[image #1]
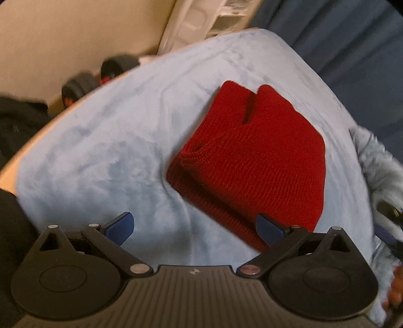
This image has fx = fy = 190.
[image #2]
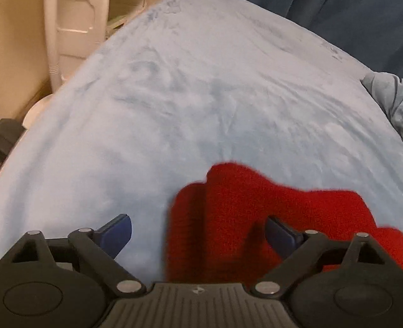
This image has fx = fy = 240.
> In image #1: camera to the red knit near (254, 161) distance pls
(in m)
0.235 m
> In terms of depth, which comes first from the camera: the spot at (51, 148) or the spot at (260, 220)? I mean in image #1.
the spot at (260, 220)
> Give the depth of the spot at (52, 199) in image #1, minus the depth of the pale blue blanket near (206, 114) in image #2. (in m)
-0.164 m
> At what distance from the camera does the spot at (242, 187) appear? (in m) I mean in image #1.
0.214 m
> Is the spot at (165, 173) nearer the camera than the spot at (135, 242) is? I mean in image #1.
no
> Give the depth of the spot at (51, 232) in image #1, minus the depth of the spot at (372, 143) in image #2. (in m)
-0.409 m
